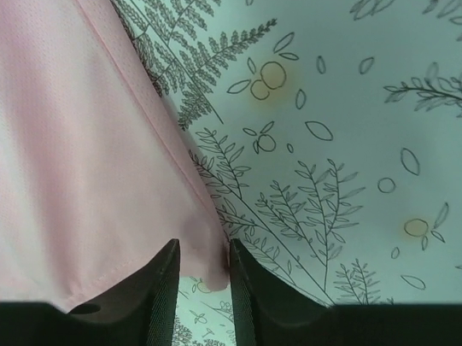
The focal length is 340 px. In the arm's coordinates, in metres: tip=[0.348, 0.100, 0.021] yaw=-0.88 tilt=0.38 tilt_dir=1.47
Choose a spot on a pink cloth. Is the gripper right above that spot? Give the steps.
Pink cloth: pixel (36, 148)
Where the gripper would land: (207, 238)
Gap right in the image ≈ -0.075 m
Gap up in the image ≈ 0.038 m
Image right, in the arm's axes = (cos(yaw), sin(yaw)) = (cos(-0.88), sin(-0.88)) = (0.637, -0.771)
Image up, in the arm's axes = (-sin(yaw), cos(yaw)) = (0.771, 0.637)
Move = gap right × image right + gap up × image up = -0.075 × (0.637, -0.771) + 0.038 × (0.771, 0.637) = (-0.018, 0.082) m
Target = tip + move = (0.348, 0.100) + (-0.018, 0.082) = (0.330, 0.182) m
Length of the move = √((-0.018)² + 0.082²) = 0.084 m
Lined up (within 0.02 m)? 0.084 ≥ 0.02, so no
